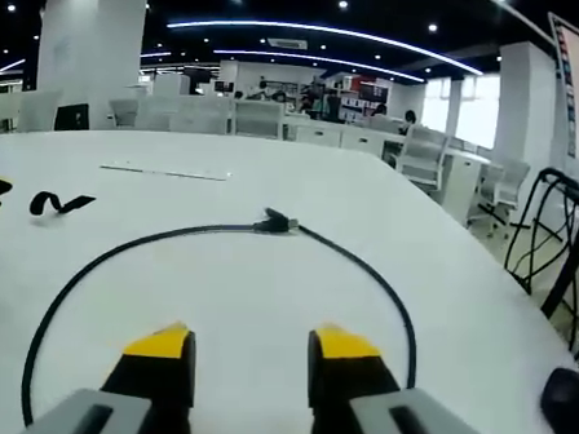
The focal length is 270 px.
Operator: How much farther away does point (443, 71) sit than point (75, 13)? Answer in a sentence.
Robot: Point (443, 71) is 375.6 cm farther back.
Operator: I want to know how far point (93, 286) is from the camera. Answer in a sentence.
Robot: The depth is 18.6 cm.
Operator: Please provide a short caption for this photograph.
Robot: Tabletop view from a gripper in an office
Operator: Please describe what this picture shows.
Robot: The picture shows a black cable curved across a white table in front of a two-fingered gripper, with a short black strip and a thin stick lying nearby and an office with desks and chairs in the background.
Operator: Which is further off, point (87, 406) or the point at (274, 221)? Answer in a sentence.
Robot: The point at (274, 221) is more distant.
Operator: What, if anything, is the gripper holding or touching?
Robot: The gripper does not appear to be holding anything, as the space between its fingers is empty.
